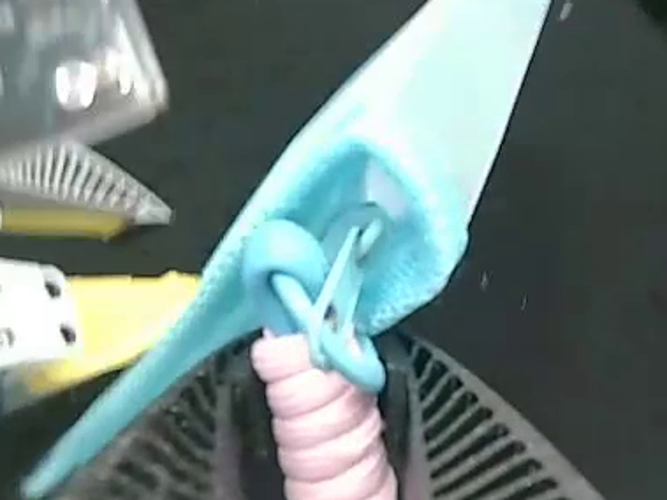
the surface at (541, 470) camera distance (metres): 0.094
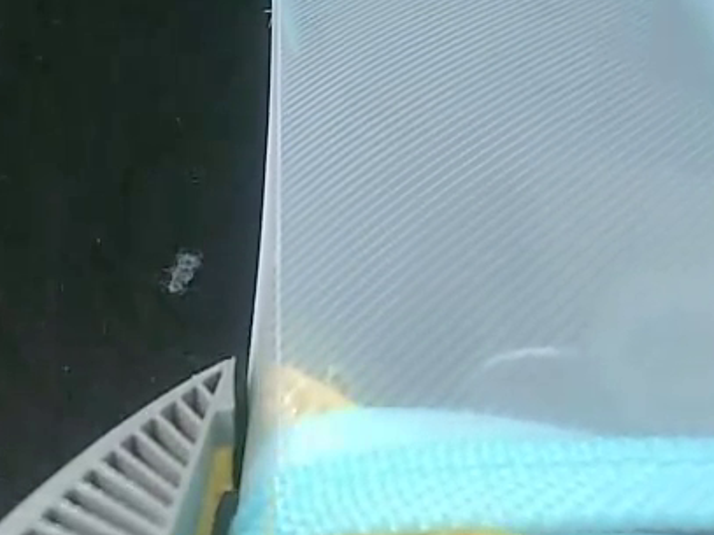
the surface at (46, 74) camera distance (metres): 0.249
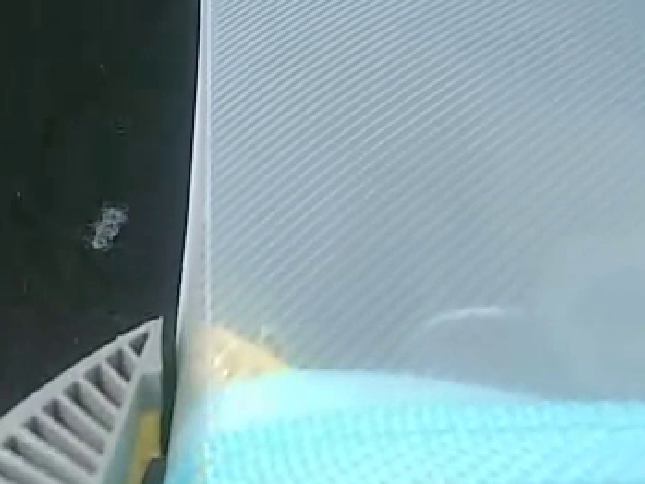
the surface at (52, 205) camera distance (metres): 0.247
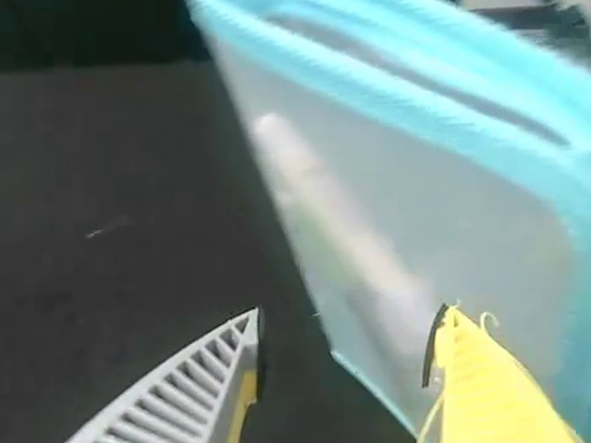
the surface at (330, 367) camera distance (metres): 0.309
